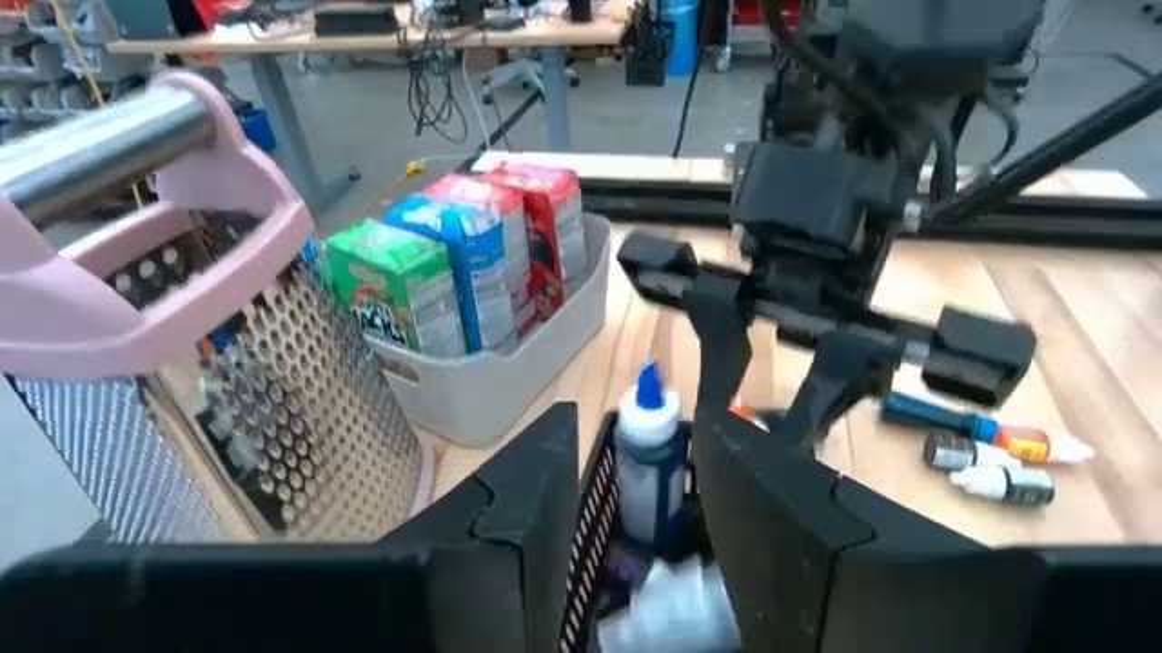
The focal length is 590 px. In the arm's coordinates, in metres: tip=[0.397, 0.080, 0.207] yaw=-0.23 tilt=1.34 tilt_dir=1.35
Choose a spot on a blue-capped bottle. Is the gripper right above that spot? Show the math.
Blue-capped bottle: at (649, 421)
Spot straight below the gripper: below the picture
Offset right in the picture ≈ 0.012 m
Offset up in the picture ≈ 0.119 m
Picture right, in the arm's axes = (cos(yaw), sin(yaw)) = (cos(-0.23), sin(-0.23)) = (0.974, -0.228)
Picture up, in the arm's axes = (-sin(yaw), cos(yaw)) = (0.228, 0.974)
Move = offset right · picture right + offset up · picture up = 0.012 · (0.974, -0.228) + 0.119 · (0.228, 0.974) = (0.039, 0.113) m
New position = tip + move = (0.397, 0.080) + (0.039, 0.113) = (0.436, 0.193) m
Length of the move = √(0.039² + 0.113²) = 0.120 m
Lined up (within 0.02 m)? 0.120 ≥ 0.02, so no
